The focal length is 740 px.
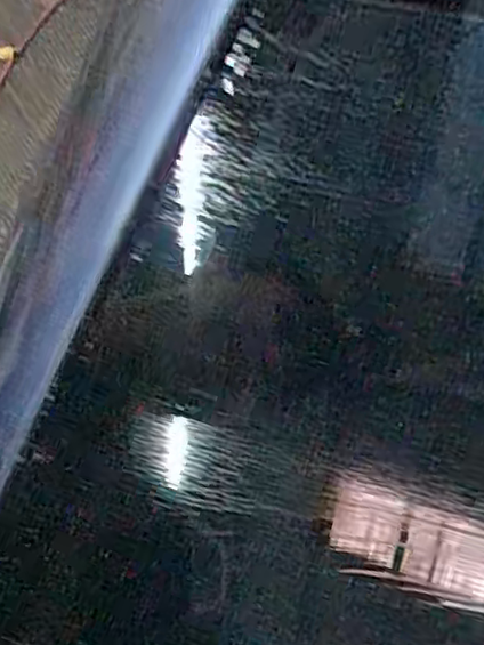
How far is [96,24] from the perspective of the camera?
2.056m

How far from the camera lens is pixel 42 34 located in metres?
2.021

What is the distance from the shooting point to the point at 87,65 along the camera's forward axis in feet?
6.699

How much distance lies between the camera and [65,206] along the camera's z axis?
1.912m

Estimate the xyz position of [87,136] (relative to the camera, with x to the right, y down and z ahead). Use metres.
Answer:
(-0.414, -0.487, 1.984)

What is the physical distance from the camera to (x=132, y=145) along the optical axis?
2.023 metres

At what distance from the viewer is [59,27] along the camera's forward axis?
2.051 meters

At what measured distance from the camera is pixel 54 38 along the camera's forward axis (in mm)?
2035

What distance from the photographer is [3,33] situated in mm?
2030

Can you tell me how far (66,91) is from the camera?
2.018 metres

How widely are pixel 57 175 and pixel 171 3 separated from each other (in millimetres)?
504

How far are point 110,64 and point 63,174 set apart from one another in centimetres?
32.8

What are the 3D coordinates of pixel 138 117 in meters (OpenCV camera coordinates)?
(-0.282, -0.541, 2.023)

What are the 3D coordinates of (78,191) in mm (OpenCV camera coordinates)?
(-429, -337, 1931)
